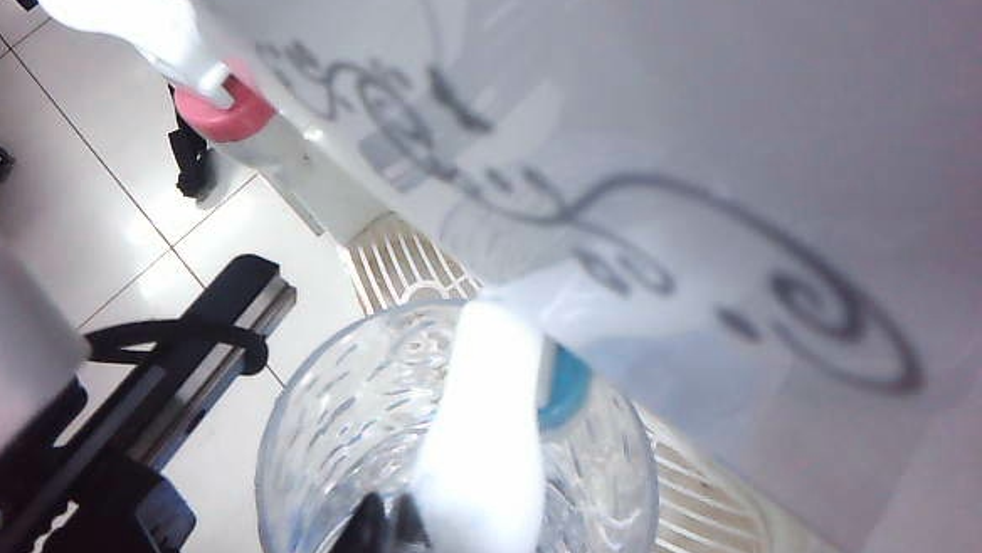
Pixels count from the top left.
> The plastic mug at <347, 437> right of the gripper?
no
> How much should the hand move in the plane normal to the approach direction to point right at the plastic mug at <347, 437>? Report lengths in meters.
left by 0.019, down by 0.069
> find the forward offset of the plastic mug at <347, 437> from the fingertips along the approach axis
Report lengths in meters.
0.067
